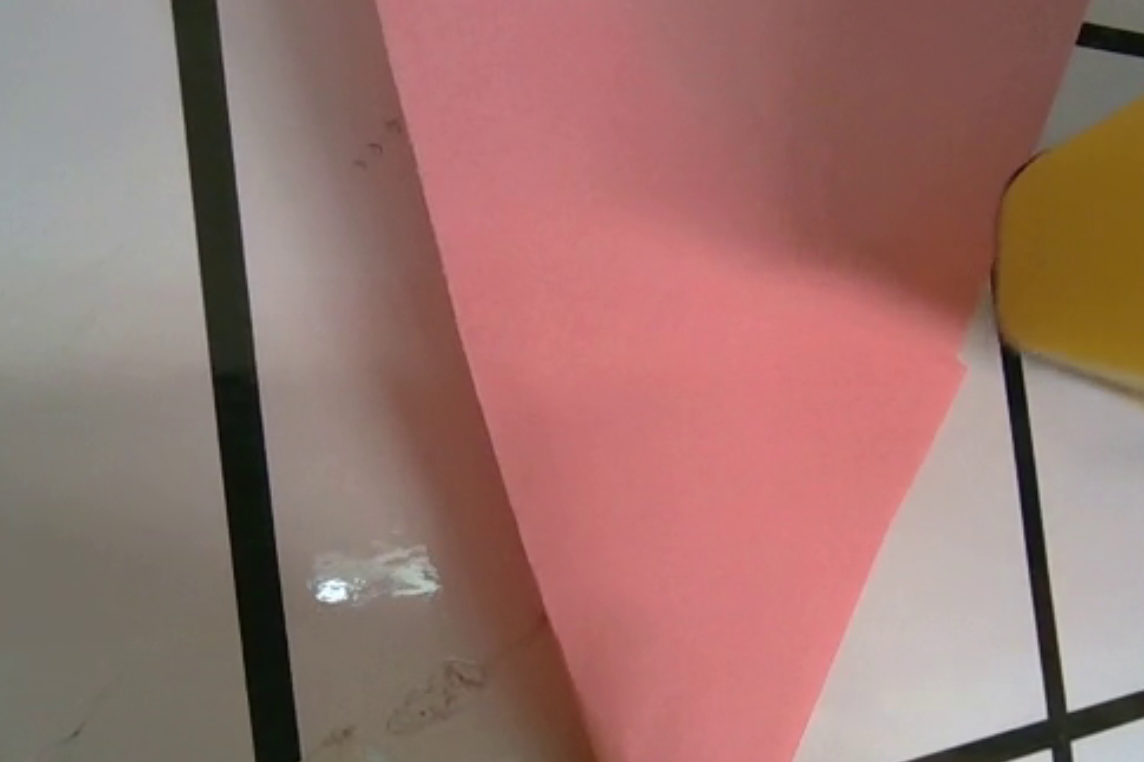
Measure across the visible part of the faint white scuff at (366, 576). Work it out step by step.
Real size ≈ 1.2 cm
Edges: (309, 582), (434, 571)
Size in the image = √((434 - 309)² + (582 - 571)²) = 125 px
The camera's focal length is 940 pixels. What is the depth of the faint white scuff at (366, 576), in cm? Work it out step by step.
Depth = focal length × real size / size in the image = 940 × 1.2 / 125 = 9.0 cm
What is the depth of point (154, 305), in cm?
8.2
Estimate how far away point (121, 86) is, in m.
0.08
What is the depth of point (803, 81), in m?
0.11
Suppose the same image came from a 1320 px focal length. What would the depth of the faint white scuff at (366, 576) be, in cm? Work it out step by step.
Depth = focal length × real size / size in the image = 1320 × 1.2 / 125 = 12.7 cm
